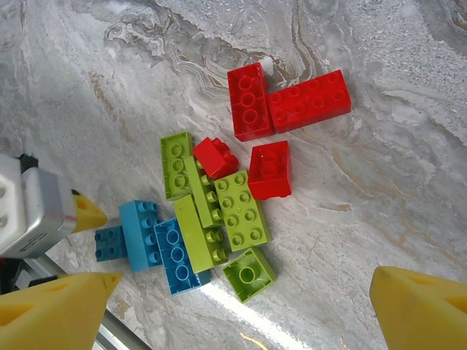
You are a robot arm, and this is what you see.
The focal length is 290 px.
Would sliding the red lego located at (319,98) a little leftward in the image bring it nearer to the small green brick located at (242,213)?
1: yes
2: no
1: yes
Gripper shoves the red lego located at (319,98) sideways, camera view: which way does it go, right or left?
1: left
2: right
2: right
If the photo were rotated 90 degrees clockwise, which would be further left: the small red studded plastic brick located at (270,175) or the red lego located at (319,98)?
1: the red lego
2: the small red studded plastic brick
2: the small red studded plastic brick
